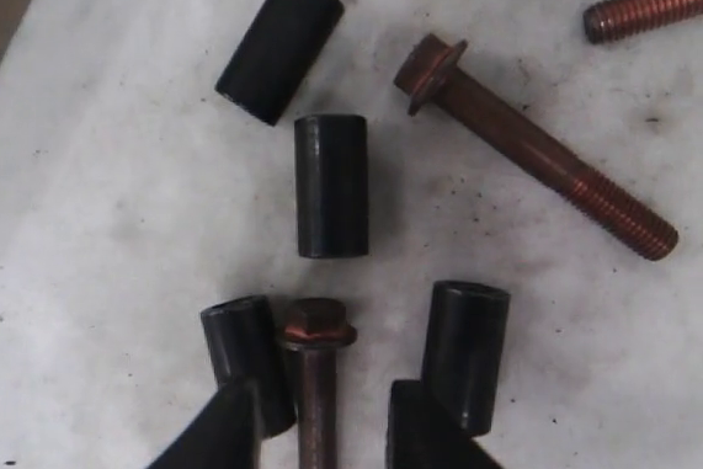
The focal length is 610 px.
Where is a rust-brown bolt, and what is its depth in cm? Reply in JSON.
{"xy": [430, 76], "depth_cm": 13.8}
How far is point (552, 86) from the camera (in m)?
0.146
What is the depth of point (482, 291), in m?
0.141
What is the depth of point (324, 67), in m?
0.155
